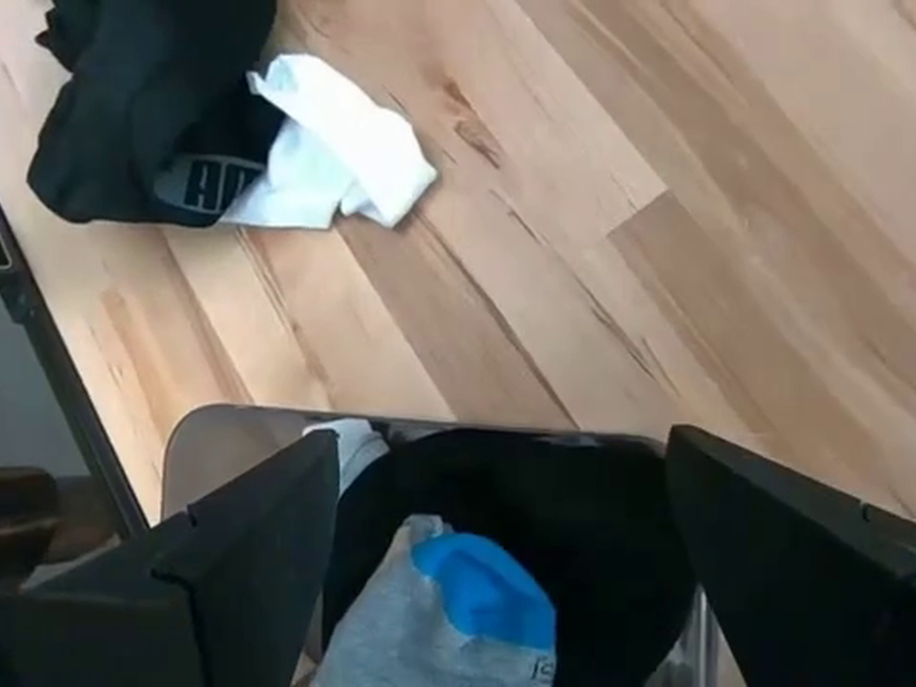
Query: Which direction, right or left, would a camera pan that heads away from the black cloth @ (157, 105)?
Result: Right.
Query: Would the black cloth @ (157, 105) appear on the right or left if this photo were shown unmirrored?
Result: Left.
